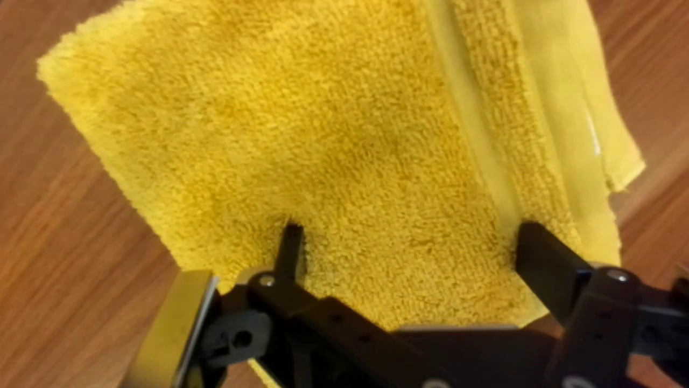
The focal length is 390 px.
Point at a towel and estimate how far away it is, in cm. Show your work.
Location: (323, 134)
Edges: (103, 165), (644, 165)
Size in the image = 644 − 103 = 541 px
Physical size ≈ 22.9 cm
Depth = focal length × physical size / size in the image = 390 × 22.9 / 541 = 16.5 cm
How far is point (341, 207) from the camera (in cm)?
15.7
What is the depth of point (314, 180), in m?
0.155
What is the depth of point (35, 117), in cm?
15.2
